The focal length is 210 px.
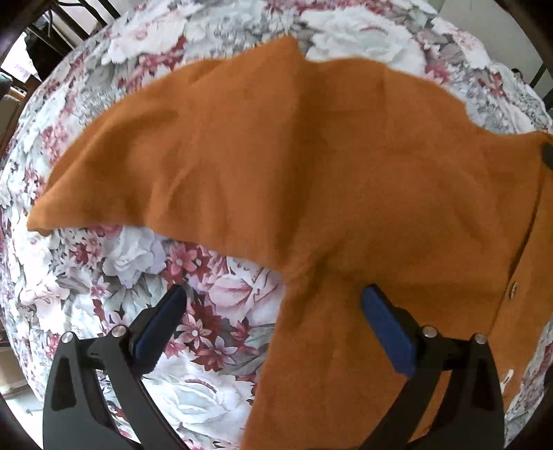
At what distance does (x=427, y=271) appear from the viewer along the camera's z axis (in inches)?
4.24

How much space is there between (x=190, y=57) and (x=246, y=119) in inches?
4.84

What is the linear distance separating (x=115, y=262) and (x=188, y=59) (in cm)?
20.5

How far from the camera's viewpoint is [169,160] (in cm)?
13.4

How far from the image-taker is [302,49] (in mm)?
146

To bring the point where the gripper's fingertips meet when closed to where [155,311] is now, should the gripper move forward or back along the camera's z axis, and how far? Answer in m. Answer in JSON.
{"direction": "back", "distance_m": 0.049}

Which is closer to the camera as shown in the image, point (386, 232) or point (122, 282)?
point (386, 232)

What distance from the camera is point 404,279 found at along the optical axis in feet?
0.366

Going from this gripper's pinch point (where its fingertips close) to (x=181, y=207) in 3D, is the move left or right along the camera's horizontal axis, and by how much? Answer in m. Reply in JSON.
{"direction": "left", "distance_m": 0.061}

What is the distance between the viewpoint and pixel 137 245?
0.145m

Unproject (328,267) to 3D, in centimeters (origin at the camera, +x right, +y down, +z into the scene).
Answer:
(3.3, 2.3, 12.3)

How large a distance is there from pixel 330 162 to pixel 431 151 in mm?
79

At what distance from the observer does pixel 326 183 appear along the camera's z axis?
12.3cm

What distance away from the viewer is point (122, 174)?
0.456 feet

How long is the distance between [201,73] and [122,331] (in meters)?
0.189

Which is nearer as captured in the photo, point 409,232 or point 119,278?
point 409,232

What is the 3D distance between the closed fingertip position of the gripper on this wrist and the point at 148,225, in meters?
0.101

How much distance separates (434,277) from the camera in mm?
106

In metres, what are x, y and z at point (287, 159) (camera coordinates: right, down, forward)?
(0.008, -0.040, 0.120)

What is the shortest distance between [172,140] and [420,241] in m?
0.183

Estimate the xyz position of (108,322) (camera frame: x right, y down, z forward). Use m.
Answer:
(-0.154, 0.087, 0.139)

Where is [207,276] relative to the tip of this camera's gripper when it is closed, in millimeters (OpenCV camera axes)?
(-45, -2, 10)

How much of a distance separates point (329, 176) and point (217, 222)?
75mm

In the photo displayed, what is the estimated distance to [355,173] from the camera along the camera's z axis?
4.71 inches
